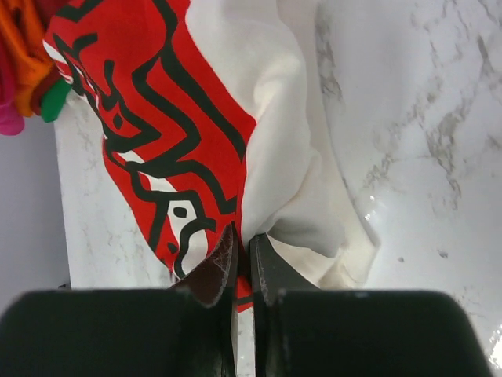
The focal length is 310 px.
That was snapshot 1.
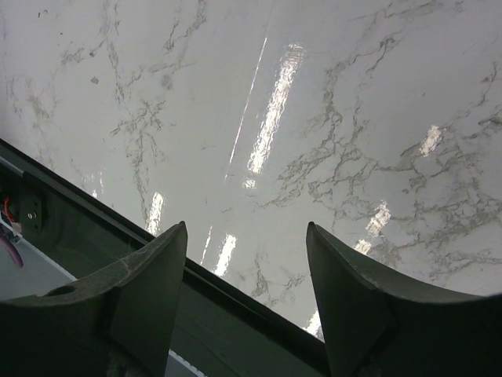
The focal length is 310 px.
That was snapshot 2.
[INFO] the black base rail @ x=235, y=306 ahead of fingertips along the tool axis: 37mm
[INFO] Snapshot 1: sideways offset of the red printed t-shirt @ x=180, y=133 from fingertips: left 35mm
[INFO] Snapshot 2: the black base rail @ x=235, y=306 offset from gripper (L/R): left 13mm
